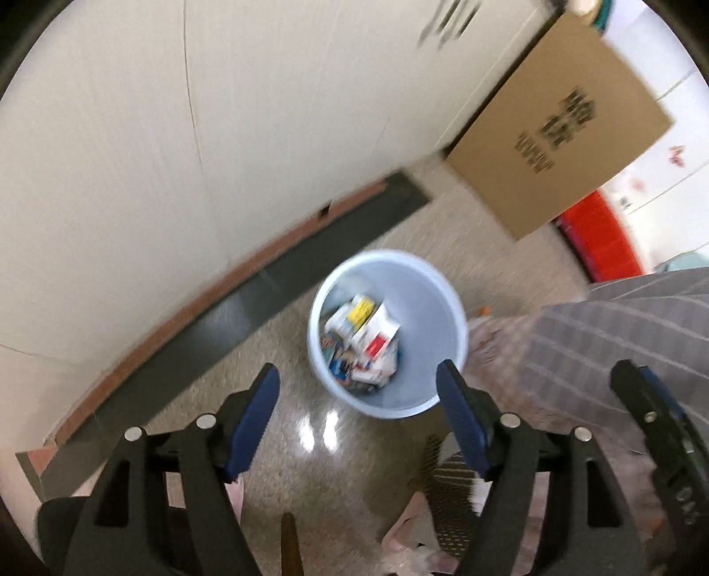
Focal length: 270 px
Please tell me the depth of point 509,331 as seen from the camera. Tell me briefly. 386 millimeters from the camera.
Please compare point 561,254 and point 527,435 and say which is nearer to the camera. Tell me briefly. It looks like point 527,435 is nearer.
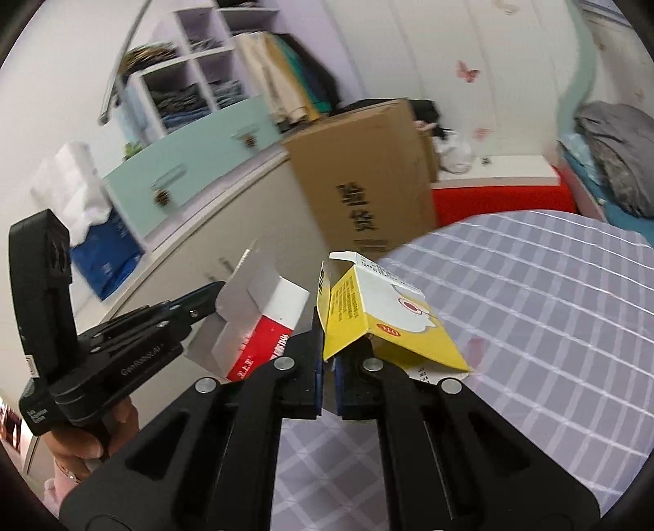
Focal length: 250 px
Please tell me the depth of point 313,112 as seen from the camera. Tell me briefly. 1004 millimeters from the camera.
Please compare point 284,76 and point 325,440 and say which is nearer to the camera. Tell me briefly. It looks like point 325,440 is nearer.
